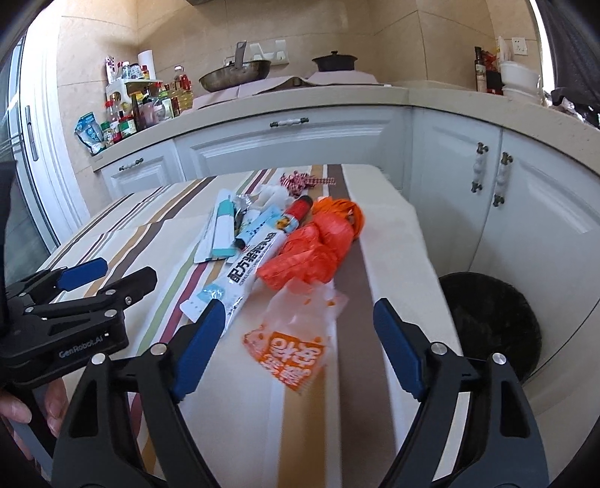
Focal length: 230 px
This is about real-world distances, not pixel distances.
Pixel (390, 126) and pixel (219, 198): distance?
Approximately 635 mm.
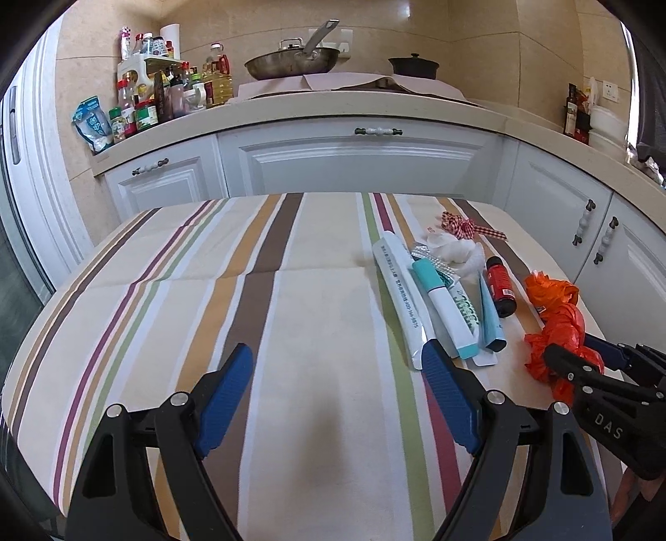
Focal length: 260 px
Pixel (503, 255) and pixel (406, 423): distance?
Approximately 242 mm.
